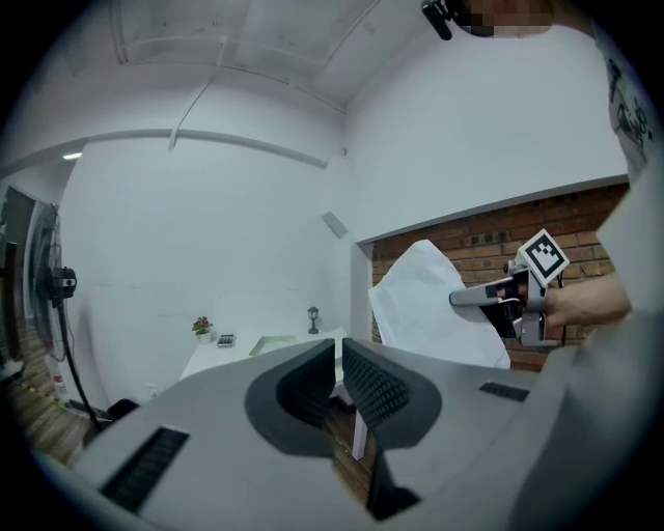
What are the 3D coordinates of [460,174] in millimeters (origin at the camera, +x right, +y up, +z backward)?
(594, 424, -564)

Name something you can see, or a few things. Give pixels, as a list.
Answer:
- paper (432, 311)

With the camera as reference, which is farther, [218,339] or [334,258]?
[334,258]

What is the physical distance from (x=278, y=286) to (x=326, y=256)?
1.431ft

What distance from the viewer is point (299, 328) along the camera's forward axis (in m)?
1.056

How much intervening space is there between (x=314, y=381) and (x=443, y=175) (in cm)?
94.0

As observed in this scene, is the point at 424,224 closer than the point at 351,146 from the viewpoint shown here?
Yes

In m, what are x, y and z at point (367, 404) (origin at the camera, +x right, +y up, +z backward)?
(0.020, -0.085, -0.074)

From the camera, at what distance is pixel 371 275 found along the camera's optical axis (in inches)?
48.70

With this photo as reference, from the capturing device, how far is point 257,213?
990 millimetres

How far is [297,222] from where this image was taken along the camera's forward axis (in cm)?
113.7

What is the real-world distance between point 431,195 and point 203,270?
1.353 metres

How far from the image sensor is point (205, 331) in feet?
2.342

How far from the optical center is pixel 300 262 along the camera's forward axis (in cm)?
112.0

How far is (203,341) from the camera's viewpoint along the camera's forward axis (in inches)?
27.56

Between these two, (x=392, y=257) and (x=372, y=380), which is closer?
(x=372, y=380)

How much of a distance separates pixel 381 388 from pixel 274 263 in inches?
41.40

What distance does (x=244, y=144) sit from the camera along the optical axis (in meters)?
0.948
